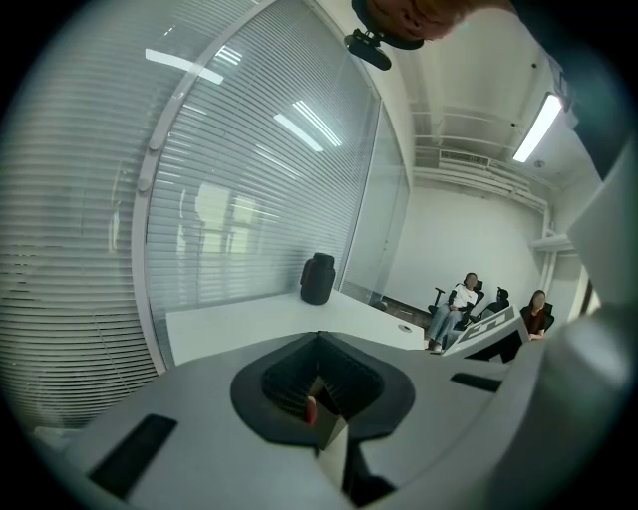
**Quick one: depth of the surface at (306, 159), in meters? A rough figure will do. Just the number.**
0.57

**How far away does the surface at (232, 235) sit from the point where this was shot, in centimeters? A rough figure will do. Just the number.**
44

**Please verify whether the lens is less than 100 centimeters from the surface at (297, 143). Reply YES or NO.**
YES

